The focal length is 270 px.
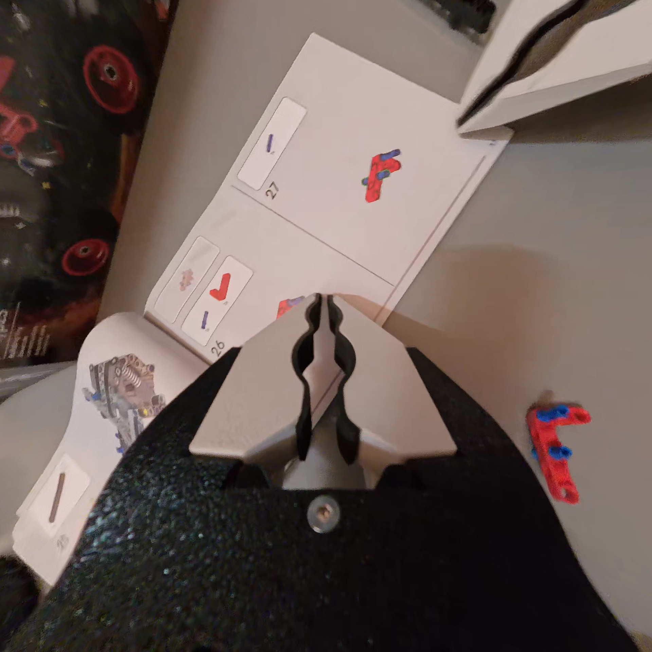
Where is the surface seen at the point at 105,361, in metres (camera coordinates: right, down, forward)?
(-0.117, 0.019, 0.146)

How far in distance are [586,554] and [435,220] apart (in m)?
0.183

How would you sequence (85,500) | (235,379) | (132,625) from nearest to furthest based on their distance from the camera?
1. (132,625)
2. (235,379)
3. (85,500)

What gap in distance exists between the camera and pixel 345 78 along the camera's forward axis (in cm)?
15.5

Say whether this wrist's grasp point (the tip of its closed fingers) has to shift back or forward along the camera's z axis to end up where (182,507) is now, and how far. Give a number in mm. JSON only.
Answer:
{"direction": "back", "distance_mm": 100}

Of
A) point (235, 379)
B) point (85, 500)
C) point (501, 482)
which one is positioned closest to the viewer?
point (501, 482)

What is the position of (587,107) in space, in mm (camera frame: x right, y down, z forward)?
(131, -109, 136)

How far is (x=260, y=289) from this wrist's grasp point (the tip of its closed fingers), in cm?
4.0

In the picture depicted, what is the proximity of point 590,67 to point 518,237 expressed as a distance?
2.53 inches

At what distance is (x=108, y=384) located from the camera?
14.9 centimetres

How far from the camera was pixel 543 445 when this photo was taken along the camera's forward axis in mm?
126

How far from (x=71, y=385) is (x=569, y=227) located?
1.015 feet

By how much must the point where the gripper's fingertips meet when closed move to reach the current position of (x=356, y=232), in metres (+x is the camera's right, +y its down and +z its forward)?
(0.017, -0.038, 0.001)

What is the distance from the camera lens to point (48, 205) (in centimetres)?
13.8

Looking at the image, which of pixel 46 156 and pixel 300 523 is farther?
pixel 46 156

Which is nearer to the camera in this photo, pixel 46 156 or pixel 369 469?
pixel 369 469

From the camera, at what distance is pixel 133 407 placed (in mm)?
146

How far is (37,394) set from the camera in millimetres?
186

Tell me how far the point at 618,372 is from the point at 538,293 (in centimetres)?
5.3

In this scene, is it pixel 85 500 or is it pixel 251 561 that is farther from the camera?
pixel 85 500

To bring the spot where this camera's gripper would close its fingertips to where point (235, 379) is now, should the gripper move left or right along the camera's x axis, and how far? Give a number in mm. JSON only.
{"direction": "left", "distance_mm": 28}

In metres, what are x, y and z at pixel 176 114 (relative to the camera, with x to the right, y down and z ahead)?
(-0.094, -0.133, 0.172)

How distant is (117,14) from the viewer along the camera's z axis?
14.3cm

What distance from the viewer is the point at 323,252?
0.156 metres

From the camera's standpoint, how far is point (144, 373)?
14.2cm

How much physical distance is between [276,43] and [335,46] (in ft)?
0.119
